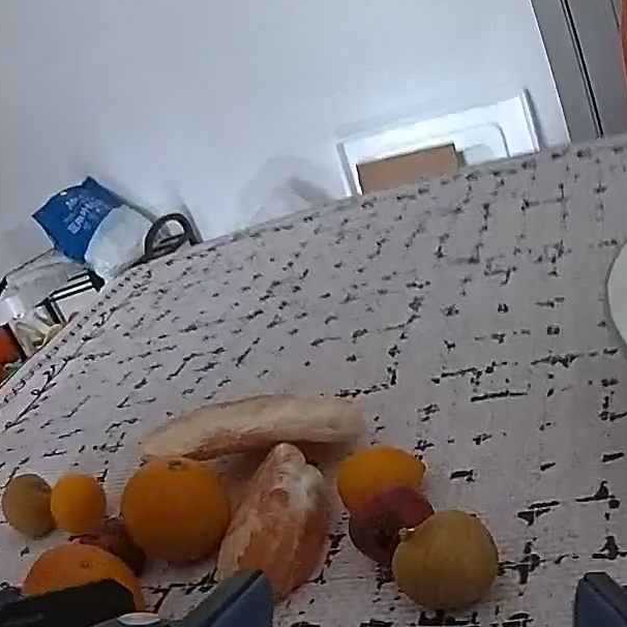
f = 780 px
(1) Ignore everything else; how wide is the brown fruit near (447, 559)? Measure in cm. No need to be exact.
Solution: 3 cm
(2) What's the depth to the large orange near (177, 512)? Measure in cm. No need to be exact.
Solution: 24 cm
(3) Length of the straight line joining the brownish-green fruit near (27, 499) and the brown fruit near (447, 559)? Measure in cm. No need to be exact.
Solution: 20 cm
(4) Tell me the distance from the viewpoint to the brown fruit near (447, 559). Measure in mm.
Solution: 192 mm
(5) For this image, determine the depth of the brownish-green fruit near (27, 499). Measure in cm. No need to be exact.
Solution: 30 cm
